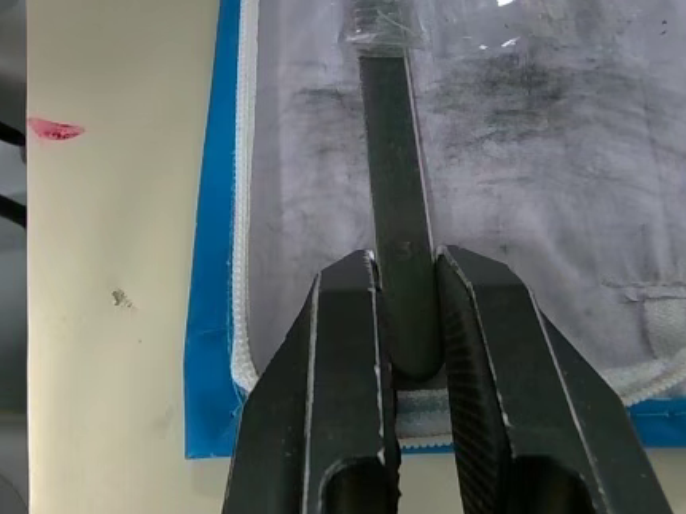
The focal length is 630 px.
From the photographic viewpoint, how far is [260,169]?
107 millimetres

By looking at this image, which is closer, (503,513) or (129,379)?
(503,513)

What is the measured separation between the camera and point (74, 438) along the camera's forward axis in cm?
9.9

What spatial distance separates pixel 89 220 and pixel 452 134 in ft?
0.216

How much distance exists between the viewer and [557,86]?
0.370 ft

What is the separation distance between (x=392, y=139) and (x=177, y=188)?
0.129 feet

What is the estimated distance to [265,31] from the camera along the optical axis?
0.116 metres

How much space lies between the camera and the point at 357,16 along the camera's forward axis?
4.61 inches

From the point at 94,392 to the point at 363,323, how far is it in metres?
0.052

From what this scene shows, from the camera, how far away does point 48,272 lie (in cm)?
10.7

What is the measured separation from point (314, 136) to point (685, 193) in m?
0.065

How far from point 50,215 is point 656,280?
0.104 m

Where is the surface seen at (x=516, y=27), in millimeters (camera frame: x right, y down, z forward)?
(33, -44, 117)

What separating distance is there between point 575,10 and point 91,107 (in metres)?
0.095

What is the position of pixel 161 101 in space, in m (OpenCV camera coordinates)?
(-0.034, -0.030, 0.117)

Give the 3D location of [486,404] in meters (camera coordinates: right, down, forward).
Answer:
(0.015, 0.015, 0.065)

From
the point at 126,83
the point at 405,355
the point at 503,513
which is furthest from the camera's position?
the point at 126,83

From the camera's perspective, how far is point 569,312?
0.100 meters

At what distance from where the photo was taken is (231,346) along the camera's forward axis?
10.0cm

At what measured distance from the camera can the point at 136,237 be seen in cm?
10.9

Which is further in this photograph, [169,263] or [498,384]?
[169,263]

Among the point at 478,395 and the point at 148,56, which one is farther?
the point at 148,56

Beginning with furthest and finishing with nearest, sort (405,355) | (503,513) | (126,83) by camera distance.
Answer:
1. (126,83)
2. (405,355)
3. (503,513)
